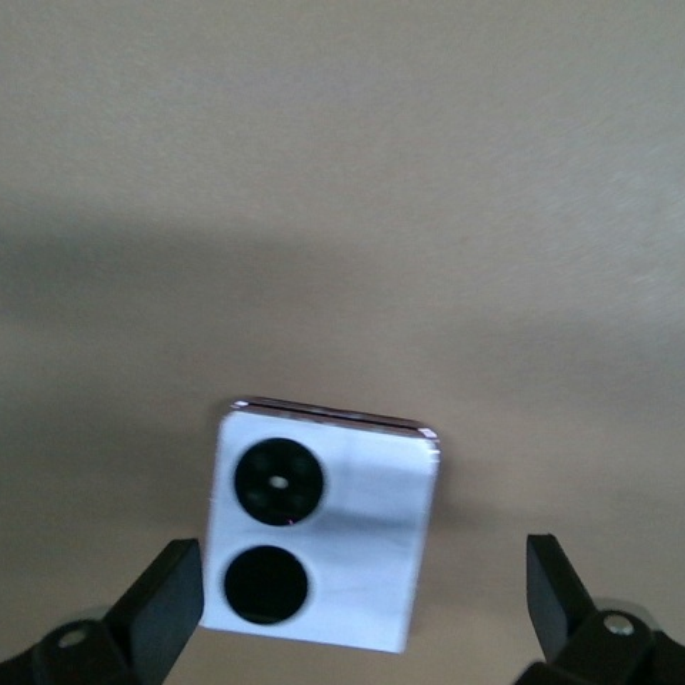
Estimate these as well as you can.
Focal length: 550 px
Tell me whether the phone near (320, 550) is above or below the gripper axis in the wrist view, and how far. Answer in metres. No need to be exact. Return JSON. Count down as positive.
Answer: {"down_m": 0.01}
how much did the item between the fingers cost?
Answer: Can't tell its price from a photo.
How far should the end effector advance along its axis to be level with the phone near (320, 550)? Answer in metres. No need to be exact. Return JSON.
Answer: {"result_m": 0.02}
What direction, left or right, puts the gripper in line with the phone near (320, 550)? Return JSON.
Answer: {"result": "left"}
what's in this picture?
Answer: A folded flip phone with two round black circles on its cover lies on a plain beige-grey surface, between two dark gripper fingers.
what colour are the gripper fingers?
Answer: They're black.
